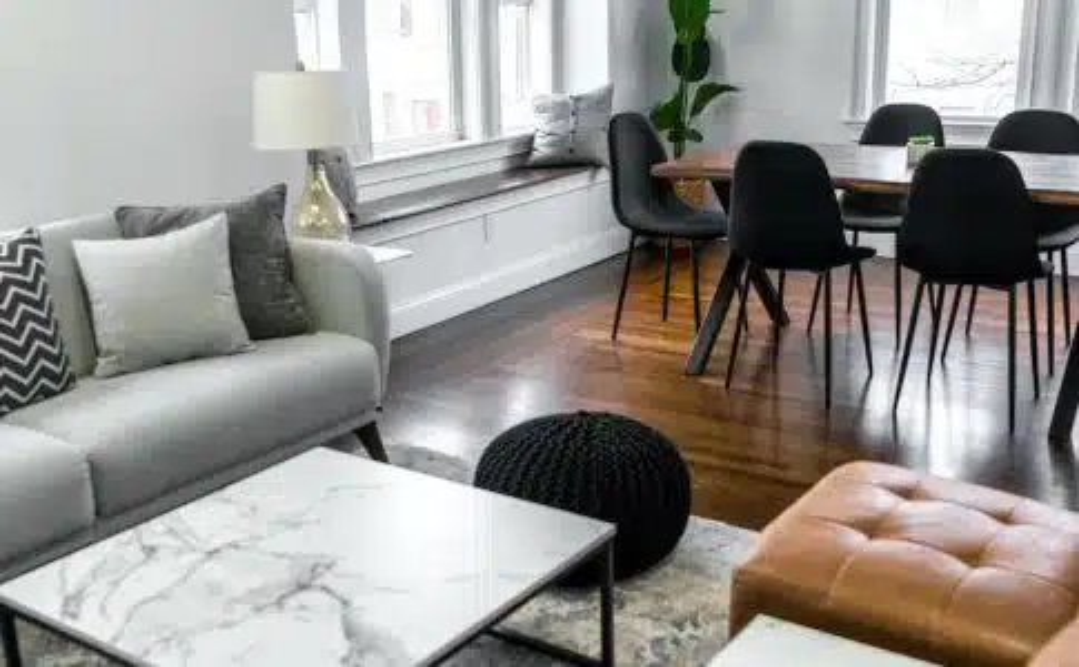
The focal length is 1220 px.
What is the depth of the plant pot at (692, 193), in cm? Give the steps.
Endpoints: (674, 186), (707, 186)
Physical size ≈ 17.6 cm
Size in pixels = 707 - 674 = 33 px
Depth = focal length × physical size / size in pixels = 1220 × 17.6 / 33 = 650.7 cm
